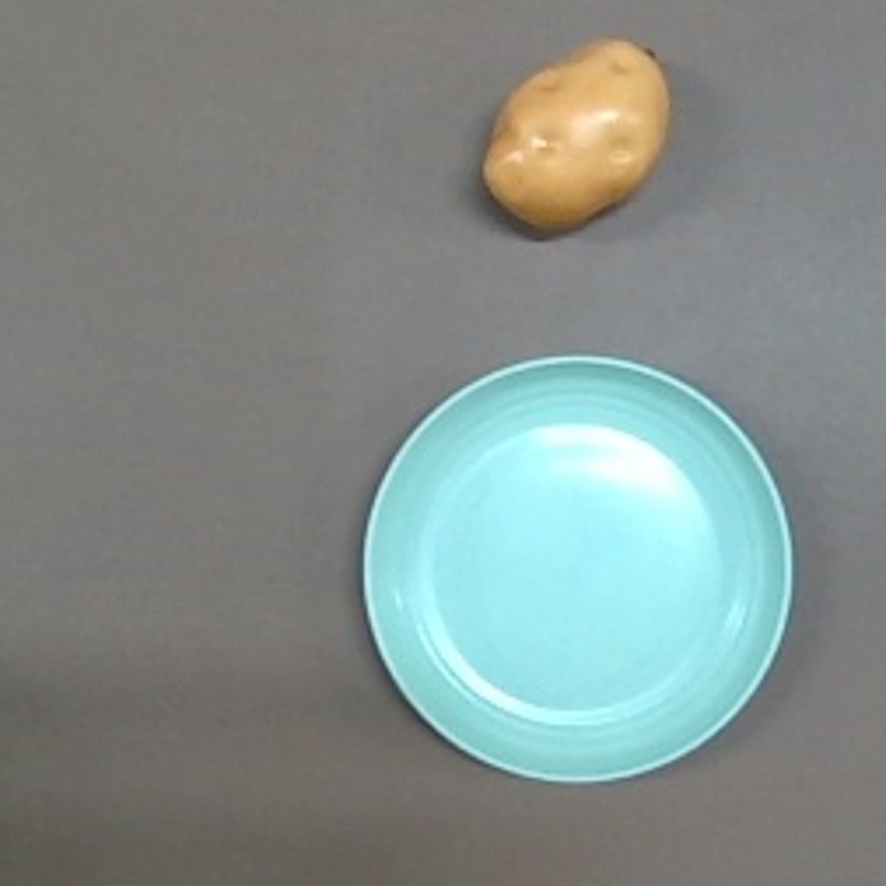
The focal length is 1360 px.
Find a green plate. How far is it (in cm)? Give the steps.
Position in the image: (579, 569)
Edges: (362, 570), (793, 570)
Span in pixels = 793 - 362 = 431 px
Real span ≈ 20.0 cm
Depth = focal length * real span / span in pixels = 1360 * 20.0 / 431 = 63.1 cm
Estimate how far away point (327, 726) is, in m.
0.653
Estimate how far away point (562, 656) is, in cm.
64.5
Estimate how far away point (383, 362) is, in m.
0.643
